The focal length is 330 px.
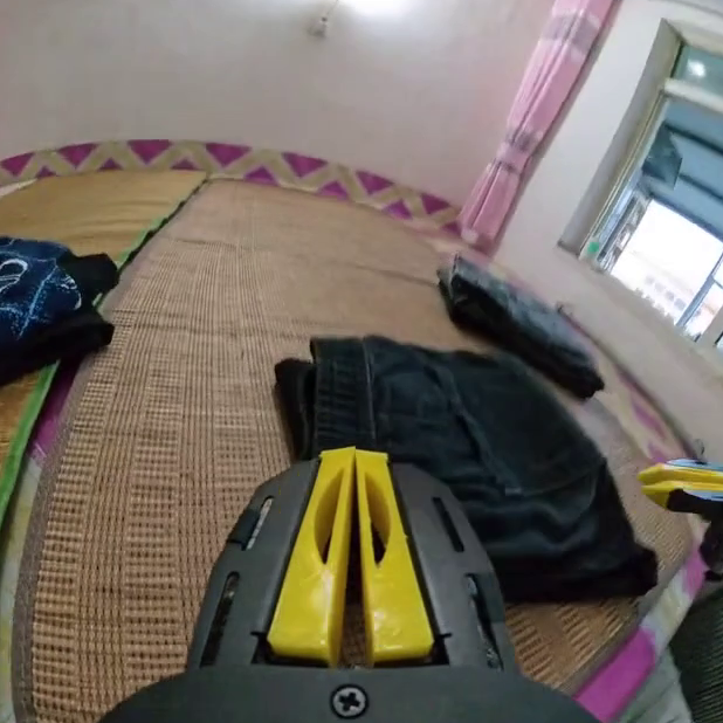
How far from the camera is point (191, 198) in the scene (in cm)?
106.9

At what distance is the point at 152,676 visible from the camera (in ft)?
0.344

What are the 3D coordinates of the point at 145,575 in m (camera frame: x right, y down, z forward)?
(-0.147, 0.131, 0.158)

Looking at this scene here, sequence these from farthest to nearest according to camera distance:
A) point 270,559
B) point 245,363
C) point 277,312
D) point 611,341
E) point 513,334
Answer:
point 611,341
point 513,334
point 277,312
point 245,363
point 270,559

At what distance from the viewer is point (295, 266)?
0.690 metres

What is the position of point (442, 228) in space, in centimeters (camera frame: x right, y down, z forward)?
(57.9, -99.3, 233.9)

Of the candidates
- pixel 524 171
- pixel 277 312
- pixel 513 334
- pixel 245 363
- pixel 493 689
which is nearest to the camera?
pixel 493 689

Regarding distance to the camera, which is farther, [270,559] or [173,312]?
[173,312]

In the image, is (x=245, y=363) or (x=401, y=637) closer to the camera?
(x=401, y=637)

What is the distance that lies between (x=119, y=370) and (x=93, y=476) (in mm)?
137

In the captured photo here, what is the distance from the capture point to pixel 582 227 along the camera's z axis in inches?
62.52

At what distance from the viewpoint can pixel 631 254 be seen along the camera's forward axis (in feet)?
4.657

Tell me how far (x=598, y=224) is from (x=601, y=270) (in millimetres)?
292

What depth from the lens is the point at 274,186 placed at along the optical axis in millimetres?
1736

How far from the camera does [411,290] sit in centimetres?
78.8

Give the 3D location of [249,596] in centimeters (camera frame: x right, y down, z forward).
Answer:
(-2.6, 5.1, 5.8)

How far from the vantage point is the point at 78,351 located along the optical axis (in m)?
0.289

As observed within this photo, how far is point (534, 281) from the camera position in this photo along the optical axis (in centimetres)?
178.7

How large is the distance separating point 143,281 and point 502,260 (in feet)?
6.699

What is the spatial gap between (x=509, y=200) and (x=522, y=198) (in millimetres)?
84

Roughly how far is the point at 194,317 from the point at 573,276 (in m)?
1.809

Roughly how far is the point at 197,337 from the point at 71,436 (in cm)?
19.4
